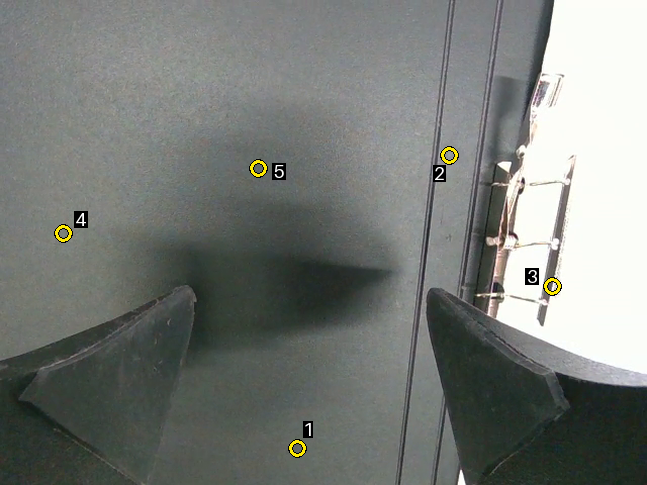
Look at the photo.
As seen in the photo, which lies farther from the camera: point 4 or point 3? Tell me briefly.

That would be point 3.

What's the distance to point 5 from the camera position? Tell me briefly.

Approximately 5.7 in.

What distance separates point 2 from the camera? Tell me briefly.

Maybe 6.2 in.

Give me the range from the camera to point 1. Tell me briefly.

Close to 7.0 in.

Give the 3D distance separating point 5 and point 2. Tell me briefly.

Estimated: 3.0 in.

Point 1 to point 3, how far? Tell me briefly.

They're about 5.1 in apart.

